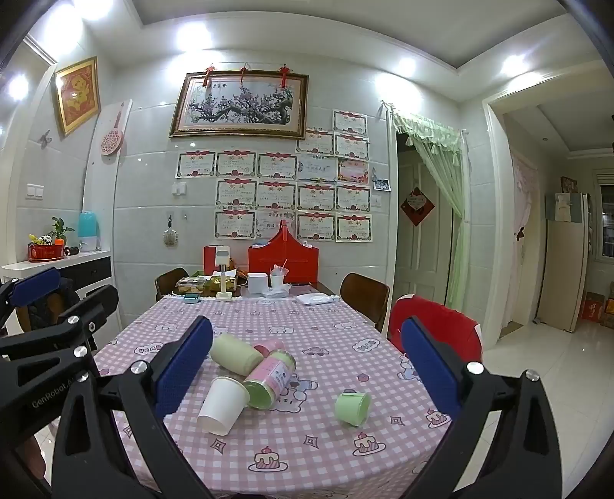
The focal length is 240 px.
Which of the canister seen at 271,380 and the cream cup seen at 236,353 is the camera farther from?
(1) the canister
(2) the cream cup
(2) the cream cup
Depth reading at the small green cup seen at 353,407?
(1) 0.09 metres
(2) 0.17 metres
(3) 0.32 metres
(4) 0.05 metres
(3) 0.32 metres
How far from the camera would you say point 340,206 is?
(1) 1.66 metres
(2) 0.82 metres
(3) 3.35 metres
(1) 1.66 metres
